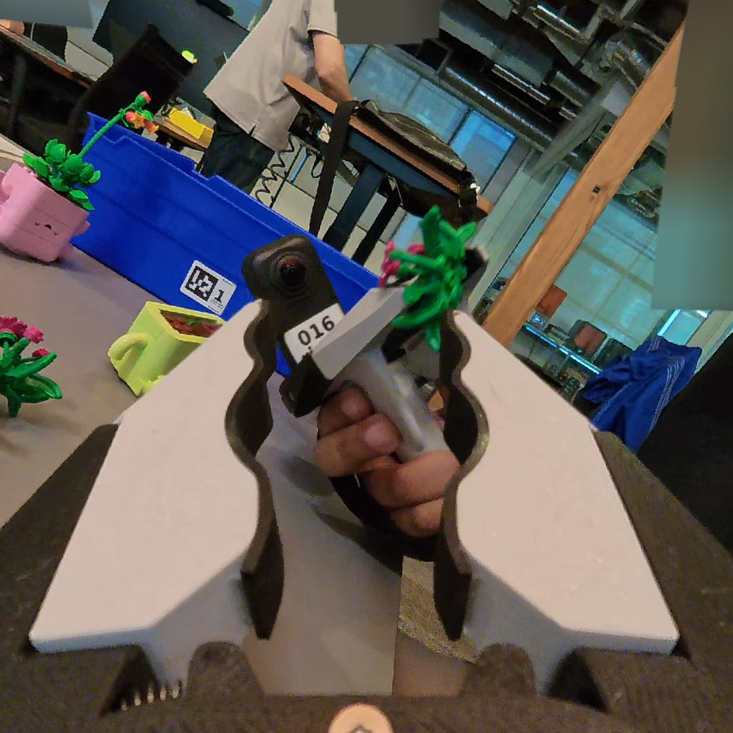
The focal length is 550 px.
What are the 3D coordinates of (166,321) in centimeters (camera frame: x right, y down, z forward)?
(-10.9, -2.4, 30.1)

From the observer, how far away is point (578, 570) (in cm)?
7.0

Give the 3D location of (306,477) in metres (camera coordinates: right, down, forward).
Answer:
(-0.036, 0.067, 0.333)

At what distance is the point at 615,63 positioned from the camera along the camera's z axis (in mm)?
3763

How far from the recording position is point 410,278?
18.1 cm

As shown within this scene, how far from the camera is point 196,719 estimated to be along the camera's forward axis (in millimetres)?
52

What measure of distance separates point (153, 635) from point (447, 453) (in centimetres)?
21.2

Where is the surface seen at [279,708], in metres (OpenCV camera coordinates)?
(-0.008, 0.032, 0.053)

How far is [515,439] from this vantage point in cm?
9.0

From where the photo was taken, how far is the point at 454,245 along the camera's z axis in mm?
182

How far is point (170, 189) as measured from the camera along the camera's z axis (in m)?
0.439

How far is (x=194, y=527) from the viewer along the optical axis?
0.247 feet

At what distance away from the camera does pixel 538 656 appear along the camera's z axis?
66 millimetres
